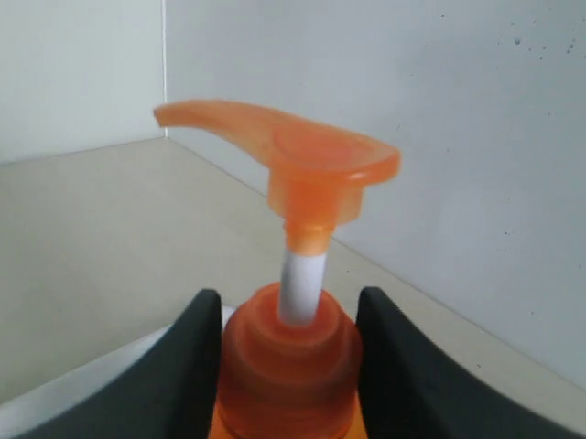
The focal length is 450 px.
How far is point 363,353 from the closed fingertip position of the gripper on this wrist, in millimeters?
23

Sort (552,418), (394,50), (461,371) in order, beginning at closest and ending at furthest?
1. (461,371)
2. (552,418)
3. (394,50)

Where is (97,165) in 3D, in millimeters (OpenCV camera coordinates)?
(-319, -56, 746)

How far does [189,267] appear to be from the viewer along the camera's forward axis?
51.6 cm

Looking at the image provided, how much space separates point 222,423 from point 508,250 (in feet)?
1.26

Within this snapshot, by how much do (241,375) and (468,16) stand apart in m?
0.39

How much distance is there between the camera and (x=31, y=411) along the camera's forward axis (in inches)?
13.20

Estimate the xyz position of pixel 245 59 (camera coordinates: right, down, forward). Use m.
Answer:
(-0.063, -0.195, 0.628)

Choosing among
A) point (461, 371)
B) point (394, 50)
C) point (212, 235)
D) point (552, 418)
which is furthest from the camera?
point (212, 235)

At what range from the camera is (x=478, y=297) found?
458 millimetres

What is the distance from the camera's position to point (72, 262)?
0.51 metres

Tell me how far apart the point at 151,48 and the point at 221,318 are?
779mm

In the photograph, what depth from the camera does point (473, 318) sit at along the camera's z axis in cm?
46.9

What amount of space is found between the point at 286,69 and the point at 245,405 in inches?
20.61

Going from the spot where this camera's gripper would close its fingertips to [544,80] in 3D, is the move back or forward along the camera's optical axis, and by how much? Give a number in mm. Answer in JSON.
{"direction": "forward", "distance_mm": 240}

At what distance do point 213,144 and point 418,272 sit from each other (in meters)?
0.42

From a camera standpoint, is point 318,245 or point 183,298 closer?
point 318,245

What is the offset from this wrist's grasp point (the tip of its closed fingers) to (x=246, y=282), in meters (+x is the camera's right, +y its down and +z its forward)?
(-0.049, 0.059, 0.376)

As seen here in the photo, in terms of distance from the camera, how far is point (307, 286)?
9.5 centimetres

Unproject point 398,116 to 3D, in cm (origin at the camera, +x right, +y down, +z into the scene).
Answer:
(11.1, -8.6, 46.8)

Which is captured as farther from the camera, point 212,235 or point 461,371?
point 212,235

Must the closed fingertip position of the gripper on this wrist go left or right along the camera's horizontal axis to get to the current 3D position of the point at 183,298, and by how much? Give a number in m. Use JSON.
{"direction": "left", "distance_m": 0.111}

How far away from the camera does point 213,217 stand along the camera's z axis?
2.050 feet

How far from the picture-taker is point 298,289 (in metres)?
0.10

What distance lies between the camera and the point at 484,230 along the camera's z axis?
0.43 meters

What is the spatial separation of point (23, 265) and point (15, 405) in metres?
0.20

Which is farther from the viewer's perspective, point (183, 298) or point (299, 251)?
point (183, 298)
